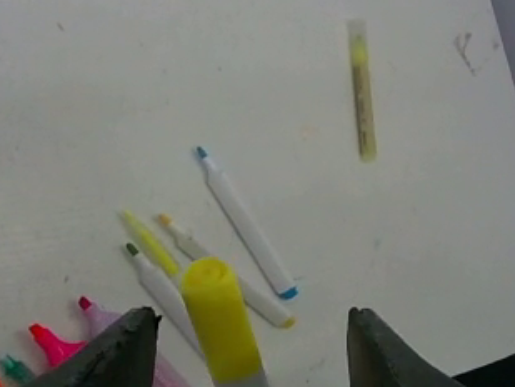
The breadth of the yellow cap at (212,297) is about 1.2 cm.
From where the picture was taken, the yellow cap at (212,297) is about 14.2 cm away.
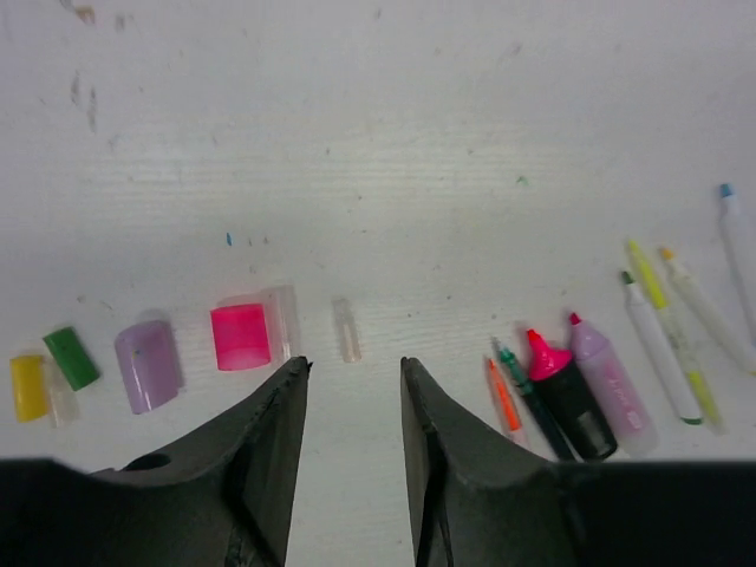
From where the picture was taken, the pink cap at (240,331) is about 22.8 cm away.
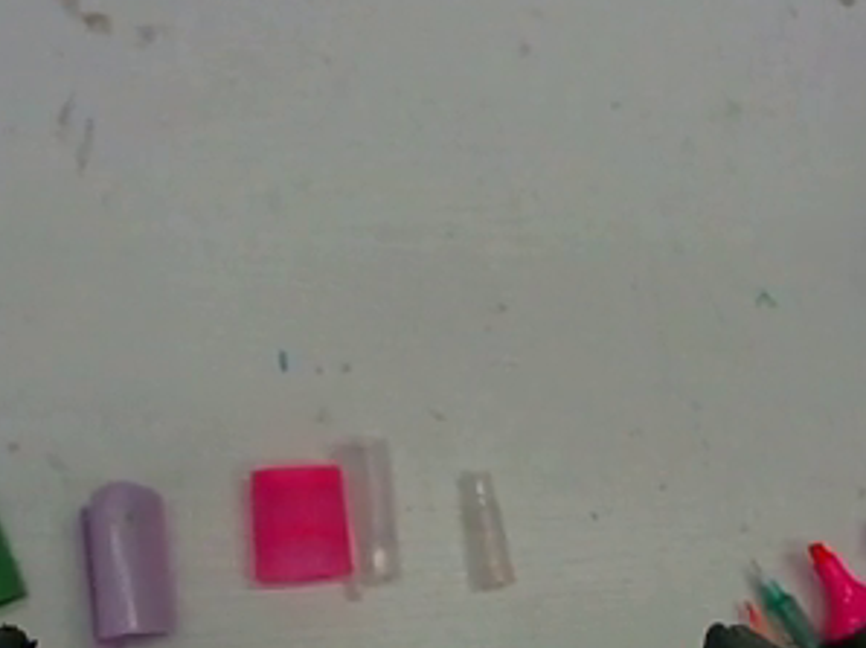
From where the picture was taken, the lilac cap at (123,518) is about 28.8 cm away.
